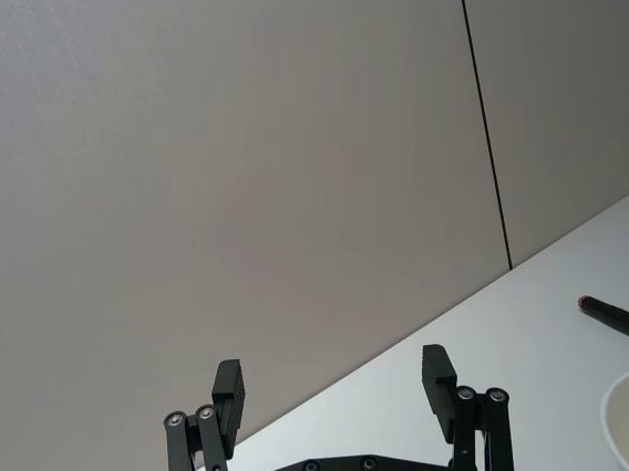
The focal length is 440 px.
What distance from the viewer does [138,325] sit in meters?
0.345

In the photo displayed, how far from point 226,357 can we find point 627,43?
638mm

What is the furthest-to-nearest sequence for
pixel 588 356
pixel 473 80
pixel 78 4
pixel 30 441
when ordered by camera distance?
pixel 473 80 → pixel 588 356 → pixel 30 441 → pixel 78 4

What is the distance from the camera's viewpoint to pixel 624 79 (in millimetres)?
575

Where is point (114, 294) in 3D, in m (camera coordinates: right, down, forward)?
(-0.152, 0.045, 0.333)

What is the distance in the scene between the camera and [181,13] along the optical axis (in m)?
0.320

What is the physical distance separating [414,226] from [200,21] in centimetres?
27.6

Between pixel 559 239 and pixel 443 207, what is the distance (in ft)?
0.675

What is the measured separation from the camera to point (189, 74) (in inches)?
13.00

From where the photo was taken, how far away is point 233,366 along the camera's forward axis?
0.596 ft

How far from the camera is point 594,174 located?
577 mm

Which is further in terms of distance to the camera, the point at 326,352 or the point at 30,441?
the point at 326,352

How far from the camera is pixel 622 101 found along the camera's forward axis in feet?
1.908

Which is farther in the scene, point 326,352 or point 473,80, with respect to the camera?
point 473,80

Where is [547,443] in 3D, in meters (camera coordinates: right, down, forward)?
(0.168, 0.151, 0.316)

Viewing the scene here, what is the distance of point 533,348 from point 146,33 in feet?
1.382

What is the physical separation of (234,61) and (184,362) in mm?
250

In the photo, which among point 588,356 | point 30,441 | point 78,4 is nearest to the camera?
point 78,4

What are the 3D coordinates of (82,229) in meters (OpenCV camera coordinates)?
(-0.169, -0.004, 0.315)

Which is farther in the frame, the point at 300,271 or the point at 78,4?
the point at 300,271

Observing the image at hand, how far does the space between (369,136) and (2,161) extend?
292 millimetres

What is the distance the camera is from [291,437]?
15.22 inches

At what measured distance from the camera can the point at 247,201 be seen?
368 mm
